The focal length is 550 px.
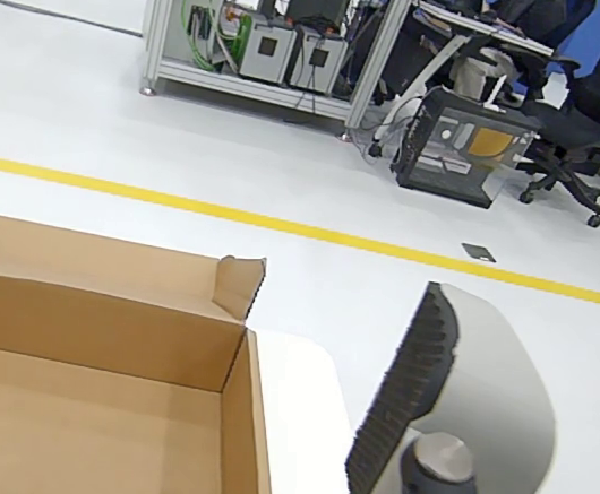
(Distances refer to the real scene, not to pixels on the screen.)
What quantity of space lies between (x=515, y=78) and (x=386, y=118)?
800 millimetres

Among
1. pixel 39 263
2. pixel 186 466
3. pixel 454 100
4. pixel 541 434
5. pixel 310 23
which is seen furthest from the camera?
pixel 310 23

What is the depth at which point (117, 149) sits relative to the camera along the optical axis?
215.1 centimetres

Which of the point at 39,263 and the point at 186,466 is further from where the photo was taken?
the point at 39,263

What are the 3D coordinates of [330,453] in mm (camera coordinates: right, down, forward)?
(21, 155, 407)

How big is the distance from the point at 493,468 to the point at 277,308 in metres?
1.589

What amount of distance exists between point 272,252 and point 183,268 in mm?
1303

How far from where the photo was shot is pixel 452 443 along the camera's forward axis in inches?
3.62

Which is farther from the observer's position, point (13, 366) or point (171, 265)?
point (171, 265)

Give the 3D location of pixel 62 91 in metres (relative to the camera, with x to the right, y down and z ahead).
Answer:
(-1.119, -0.746, 2.448)

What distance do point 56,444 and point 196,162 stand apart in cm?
203.1

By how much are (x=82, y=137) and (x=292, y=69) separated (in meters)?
1.138

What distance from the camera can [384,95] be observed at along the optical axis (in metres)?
3.017

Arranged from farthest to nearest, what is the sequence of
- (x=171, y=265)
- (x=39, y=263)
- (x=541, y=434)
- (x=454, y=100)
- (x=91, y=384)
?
(x=454, y=100) → (x=171, y=265) → (x=39, y=263) → (x=91, y=384) → (x=541, y=434)

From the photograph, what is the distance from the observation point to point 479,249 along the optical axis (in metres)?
2.424

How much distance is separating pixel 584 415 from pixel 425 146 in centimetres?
131.6

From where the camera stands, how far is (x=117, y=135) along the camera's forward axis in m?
2.246

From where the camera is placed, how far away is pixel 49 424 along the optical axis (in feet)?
1.089

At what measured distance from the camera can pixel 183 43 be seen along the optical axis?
2693 mm

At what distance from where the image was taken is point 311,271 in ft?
6.205

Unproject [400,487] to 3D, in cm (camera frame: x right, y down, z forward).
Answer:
(1.6, 3.8, 8.8)

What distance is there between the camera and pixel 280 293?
1742mm

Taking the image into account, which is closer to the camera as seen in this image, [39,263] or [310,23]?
[39,263]
